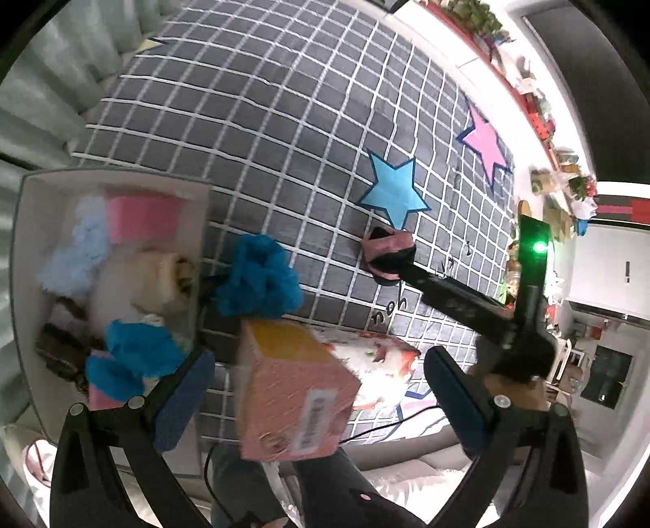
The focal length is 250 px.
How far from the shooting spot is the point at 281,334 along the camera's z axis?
0.226 m

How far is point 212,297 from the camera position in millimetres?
257

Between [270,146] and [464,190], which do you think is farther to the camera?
[464,190]

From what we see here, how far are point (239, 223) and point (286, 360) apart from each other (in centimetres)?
16.3

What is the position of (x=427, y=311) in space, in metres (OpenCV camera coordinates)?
(0.180, 0.057, 0.385)

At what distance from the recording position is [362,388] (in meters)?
0.273

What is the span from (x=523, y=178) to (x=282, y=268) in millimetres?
817

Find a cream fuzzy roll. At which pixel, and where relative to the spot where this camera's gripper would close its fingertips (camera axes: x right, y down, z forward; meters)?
(150, 280), offset (-0.153, -0.031, 0.060)

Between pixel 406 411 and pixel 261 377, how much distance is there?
1.255 feet

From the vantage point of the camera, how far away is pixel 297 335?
0.784 feet

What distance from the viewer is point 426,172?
1.145 feet

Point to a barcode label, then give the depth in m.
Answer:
[314, 421], 0.154 m

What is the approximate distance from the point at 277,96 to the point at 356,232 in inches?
8.14

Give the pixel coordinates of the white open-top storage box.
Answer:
(24, 260)

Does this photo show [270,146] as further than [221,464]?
No

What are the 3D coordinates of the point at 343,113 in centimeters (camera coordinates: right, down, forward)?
(3.3, -21.9, 28.4)

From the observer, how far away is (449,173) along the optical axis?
369 millimetres

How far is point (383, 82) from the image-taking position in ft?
0.979

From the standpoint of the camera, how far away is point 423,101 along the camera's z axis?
33.2cm

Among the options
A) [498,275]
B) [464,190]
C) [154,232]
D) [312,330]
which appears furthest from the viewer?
[498,275]
